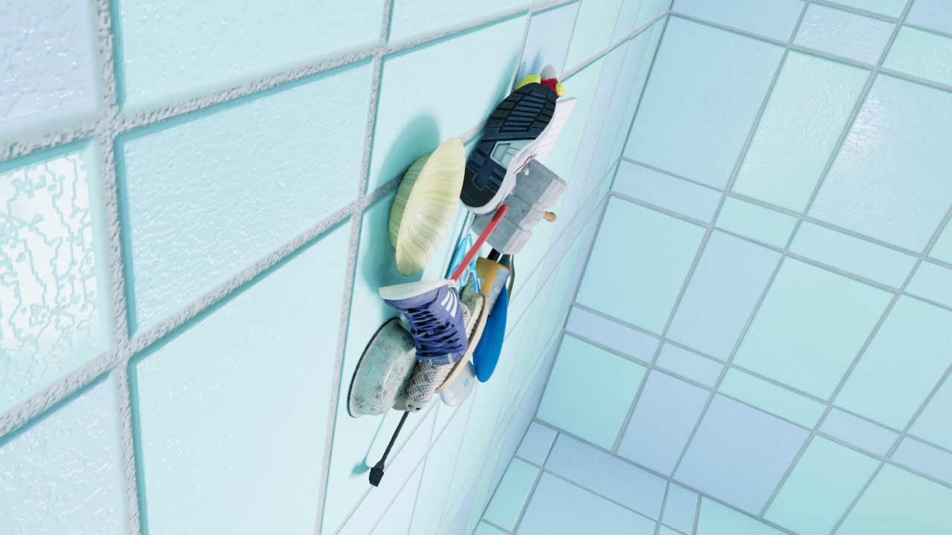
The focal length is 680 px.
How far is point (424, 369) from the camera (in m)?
1.059
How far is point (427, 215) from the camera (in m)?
0.846
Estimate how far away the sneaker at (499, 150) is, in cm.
109.6
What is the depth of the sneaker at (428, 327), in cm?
92.8
